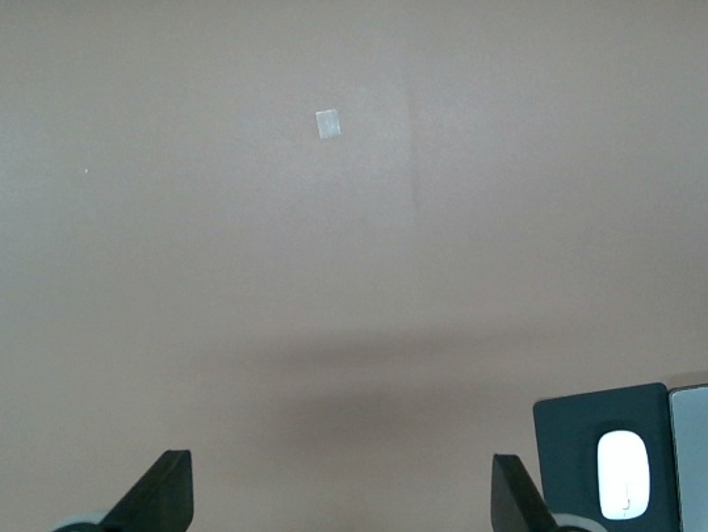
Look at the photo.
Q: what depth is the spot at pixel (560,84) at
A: That's 56.7 centimeters.
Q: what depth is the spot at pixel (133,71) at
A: That's 59.2 centimeters.
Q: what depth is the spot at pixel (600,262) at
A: That's 58.2 centimeters.
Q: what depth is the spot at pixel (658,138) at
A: That's 56.6 centimeters.
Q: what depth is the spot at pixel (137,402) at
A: That's 62.8 centimeters.
